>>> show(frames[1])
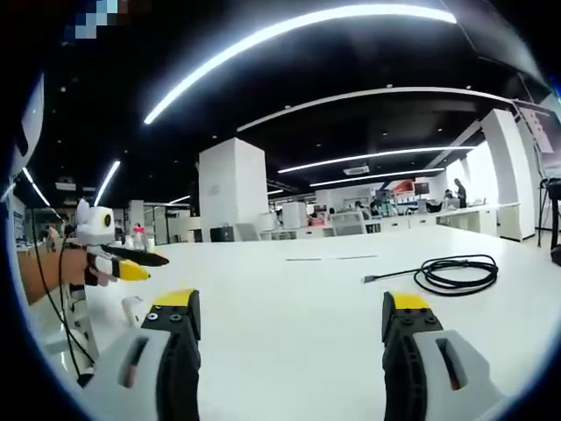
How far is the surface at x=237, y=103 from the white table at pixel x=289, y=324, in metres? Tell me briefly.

Somewhere around 3.07 metres.

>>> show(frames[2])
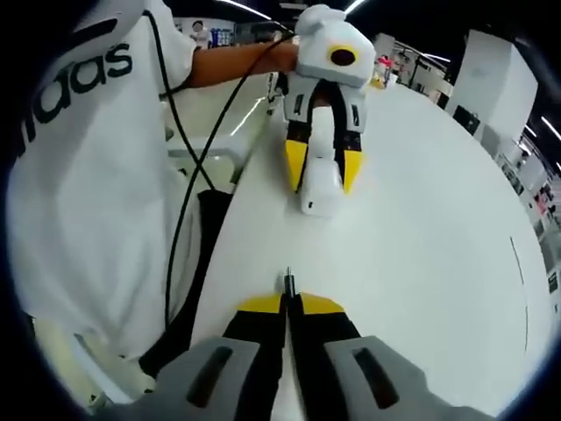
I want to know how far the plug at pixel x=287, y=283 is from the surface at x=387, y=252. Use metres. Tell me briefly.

~0.10 metres

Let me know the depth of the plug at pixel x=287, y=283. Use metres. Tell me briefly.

0.13 metres from the camera.

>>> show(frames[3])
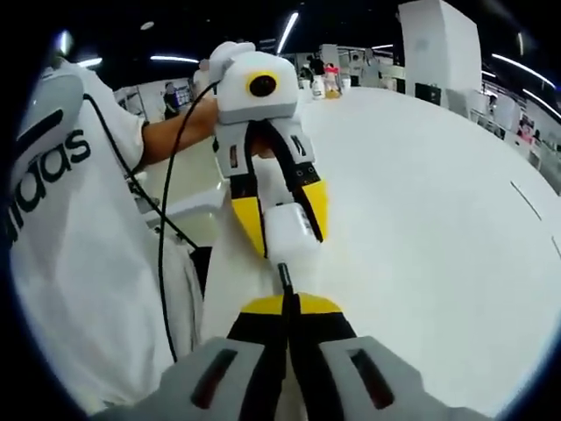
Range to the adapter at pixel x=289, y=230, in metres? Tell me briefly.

Somewhere near 0.14 metres.

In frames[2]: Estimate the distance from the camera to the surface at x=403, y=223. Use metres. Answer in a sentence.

That's 0.18 metres.

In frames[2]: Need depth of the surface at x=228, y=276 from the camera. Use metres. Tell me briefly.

0.14 metres, roughly.

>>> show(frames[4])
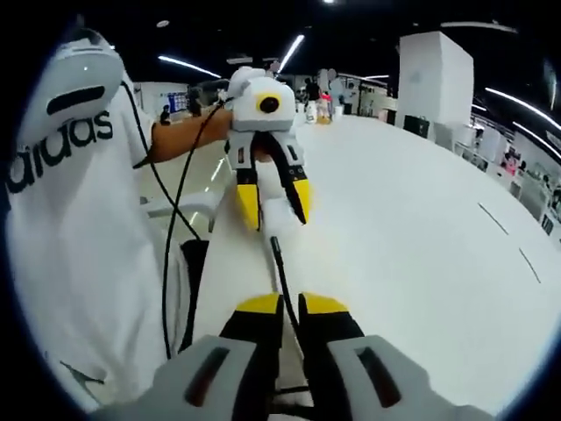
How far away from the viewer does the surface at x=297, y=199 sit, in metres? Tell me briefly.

0.21 metres from the camera.

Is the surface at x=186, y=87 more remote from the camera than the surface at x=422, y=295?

Yes

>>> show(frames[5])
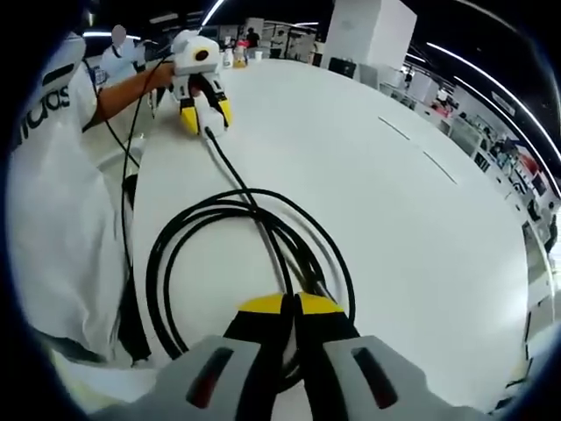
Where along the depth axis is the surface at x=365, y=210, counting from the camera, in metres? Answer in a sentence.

Its depth is about 0.20 metres.

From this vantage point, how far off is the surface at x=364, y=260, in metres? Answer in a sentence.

The camera is 0.16 metres from the surface at x=364, y=260.

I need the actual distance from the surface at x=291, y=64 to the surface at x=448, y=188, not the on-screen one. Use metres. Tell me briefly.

1.46 metres or so.

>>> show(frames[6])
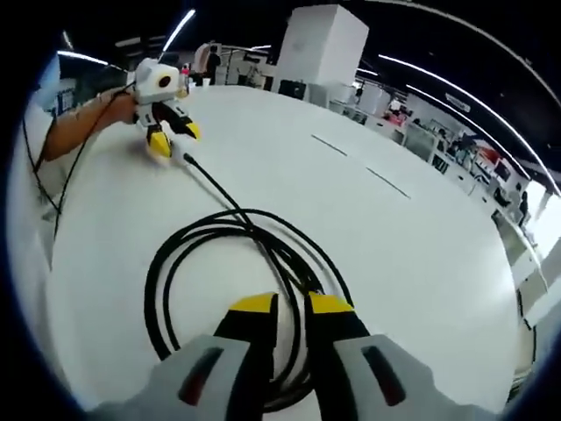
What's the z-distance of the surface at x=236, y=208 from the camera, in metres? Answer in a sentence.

The depth is 0.19 metres.

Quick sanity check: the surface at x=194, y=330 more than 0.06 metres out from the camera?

Yes

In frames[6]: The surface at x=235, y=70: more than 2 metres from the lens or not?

Yes

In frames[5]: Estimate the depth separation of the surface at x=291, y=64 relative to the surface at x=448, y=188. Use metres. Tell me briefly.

Roughly 0.84 metres farther from the camera.

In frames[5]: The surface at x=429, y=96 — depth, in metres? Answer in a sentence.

The camera is 1.54 metres from the surface at x=429, y=96.

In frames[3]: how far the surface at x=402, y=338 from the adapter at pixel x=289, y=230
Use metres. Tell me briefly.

~0.12 metres

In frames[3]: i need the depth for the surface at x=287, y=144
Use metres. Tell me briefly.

About 0.16 metres.

